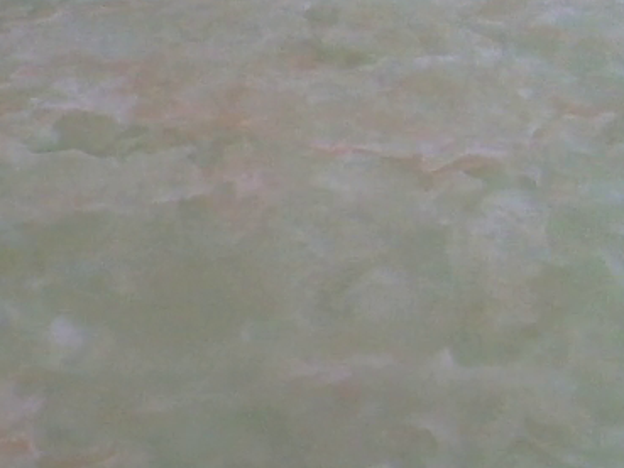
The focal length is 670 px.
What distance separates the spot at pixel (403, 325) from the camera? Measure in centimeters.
20.8 cm
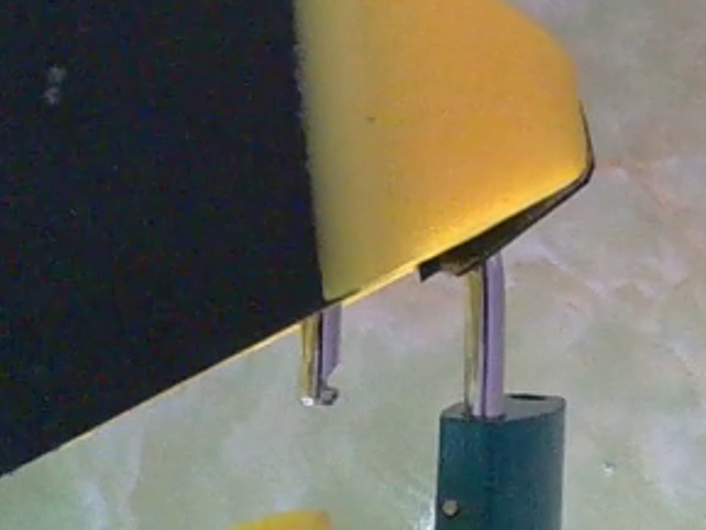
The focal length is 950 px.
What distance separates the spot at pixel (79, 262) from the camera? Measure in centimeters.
7.3 cm
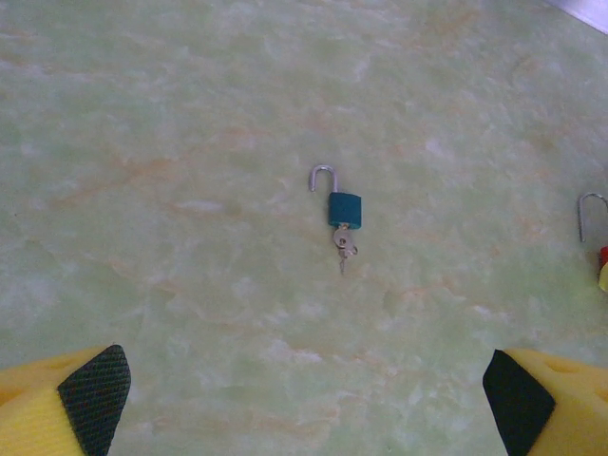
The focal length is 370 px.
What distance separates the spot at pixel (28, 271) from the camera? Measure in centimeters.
21.0 cm
